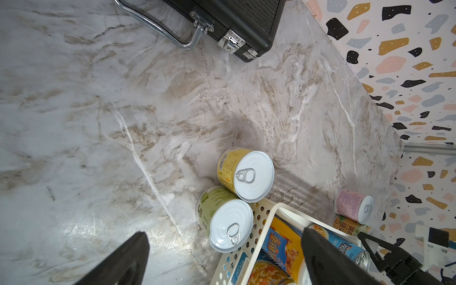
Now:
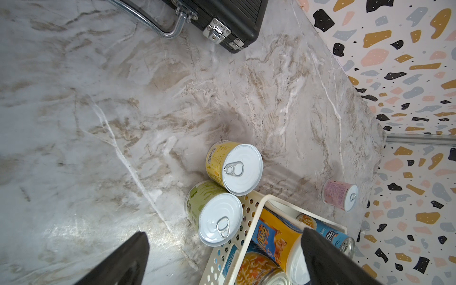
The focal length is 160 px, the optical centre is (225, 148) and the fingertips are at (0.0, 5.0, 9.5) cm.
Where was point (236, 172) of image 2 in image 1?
[247, 178]
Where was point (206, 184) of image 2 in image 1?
[217, 189]
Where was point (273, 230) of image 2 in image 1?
[284, 239]
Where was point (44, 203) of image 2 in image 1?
[67, 203]
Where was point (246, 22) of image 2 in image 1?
[260, 33]
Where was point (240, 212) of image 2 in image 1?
[250, 219]
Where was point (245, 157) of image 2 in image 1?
[257, 164]
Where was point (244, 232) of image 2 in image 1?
[254, 239]
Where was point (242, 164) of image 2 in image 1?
[254, 171]
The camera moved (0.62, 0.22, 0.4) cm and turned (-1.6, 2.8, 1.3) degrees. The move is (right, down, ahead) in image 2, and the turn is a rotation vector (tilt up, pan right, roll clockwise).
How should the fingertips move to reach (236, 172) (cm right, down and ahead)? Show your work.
Match in image 1: (247, 178)
Lens distortion: small
Without the rotation = (247, 178) rotated by (1.6, -2.8, -1.3) degrees = (240, 173)
Parallax in x = 240 - 236 = 4 px, too small to triangulate
Depth ≈ 23.7 cm
Right of the camera ≈ 1.7 cm
Down from the camera ≈ 3.3 cm
Offset = (right, down, depth) - fingertips = (1.7, 3.3, 23.7) - (0.0, 5.0, 9.5) = (1.7, -1.7, 14.2) cm
If I closed now, would that point be between the fingertips? no
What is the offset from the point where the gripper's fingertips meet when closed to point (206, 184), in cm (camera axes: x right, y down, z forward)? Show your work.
Match in image 1: (217, 189)
Lens distortion: small
Without the rotation = (217, 189) rotated by (1.6, -2.8, -1.3) degrees = (210, 185)
Parallax in x = 210 - 206 = 4 px, too small to triangulate
Depth ≈ 26.2 cm
Right of the camera ≈ -3.0 cm
Down from the camera ≈ 5.5 cm
Offset = (right, down, depth) - fingertips = (-3.0, 5.5, 26.2) - (0.0, 5.0, 9.5) = (-3.0, 0.5, 16.7) cm
If I closed now, would that point be between the fingertips? no
